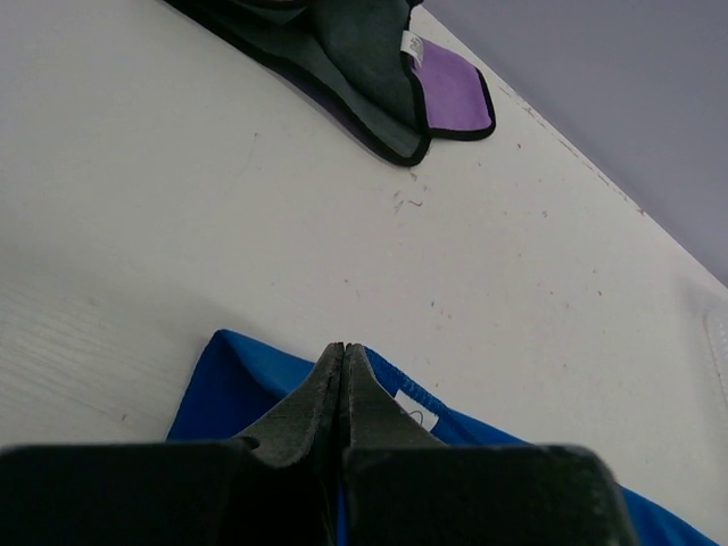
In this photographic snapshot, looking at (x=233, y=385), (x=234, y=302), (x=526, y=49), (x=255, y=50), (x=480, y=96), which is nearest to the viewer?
(x=233, y=385)

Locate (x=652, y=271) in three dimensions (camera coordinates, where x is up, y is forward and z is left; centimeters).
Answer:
(0.7, 58.2, -37.2)

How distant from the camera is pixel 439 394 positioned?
12.78 inches

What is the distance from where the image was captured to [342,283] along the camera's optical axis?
1.029 feet

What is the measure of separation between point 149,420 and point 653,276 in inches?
23.76

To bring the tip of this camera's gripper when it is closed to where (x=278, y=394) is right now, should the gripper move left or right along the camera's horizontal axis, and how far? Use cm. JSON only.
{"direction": "left", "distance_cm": 4.4}

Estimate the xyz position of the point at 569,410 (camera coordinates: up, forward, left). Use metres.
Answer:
(-0.119, 0.394, -0.177)

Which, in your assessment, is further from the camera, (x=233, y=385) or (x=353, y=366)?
(x=233, y=385)

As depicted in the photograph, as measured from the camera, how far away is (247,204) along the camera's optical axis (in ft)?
0.972

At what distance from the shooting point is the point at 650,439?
0.445 m

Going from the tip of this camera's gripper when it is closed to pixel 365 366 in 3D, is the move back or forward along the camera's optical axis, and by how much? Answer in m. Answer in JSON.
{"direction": "back", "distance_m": 0.031}

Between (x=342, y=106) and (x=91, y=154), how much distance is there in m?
0.187

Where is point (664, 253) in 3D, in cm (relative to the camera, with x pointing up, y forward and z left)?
(3.4, 62.3, -41.7)

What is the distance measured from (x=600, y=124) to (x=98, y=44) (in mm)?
556

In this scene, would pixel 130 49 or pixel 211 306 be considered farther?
pixel 130 49

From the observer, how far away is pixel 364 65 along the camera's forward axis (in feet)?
1.261

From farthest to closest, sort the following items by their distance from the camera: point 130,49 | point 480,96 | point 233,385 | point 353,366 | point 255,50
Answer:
point 480,96
point 255,50
point 130,49
point 233,385
point 353,366

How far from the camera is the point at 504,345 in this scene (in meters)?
0.379

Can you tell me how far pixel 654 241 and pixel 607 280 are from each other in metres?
0.172

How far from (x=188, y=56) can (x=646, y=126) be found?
538 mm

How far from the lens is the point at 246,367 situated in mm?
247

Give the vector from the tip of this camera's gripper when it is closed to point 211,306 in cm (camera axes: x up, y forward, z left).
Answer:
(0.7, 11.1, 8.6)

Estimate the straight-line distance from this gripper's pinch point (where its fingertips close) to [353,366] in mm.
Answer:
32

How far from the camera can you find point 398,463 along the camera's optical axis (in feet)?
0.107

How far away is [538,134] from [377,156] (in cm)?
27.2

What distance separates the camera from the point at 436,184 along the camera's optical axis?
40.7cm

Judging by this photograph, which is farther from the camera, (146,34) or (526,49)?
(526,49)
